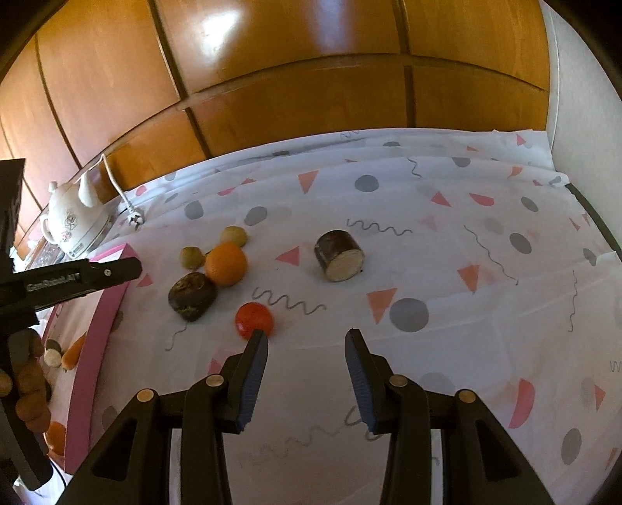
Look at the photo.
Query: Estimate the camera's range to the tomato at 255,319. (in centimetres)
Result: About 16.3 cm.
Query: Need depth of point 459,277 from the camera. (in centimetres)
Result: About 17.0 cm.
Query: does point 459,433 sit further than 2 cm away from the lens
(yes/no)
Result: Yes.
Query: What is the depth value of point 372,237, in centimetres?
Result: About 22.0 cm.
